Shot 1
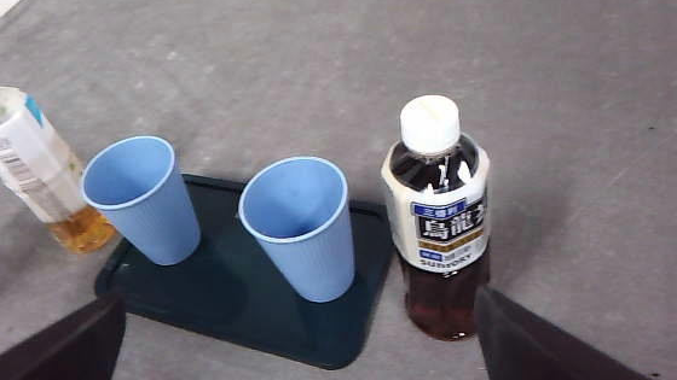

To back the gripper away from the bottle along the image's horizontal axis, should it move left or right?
right
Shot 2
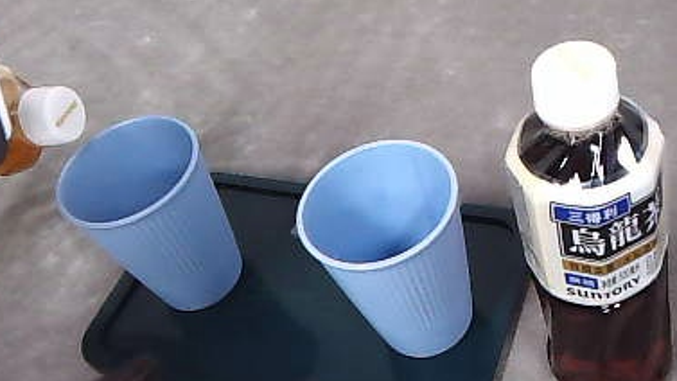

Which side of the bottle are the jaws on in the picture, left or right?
left
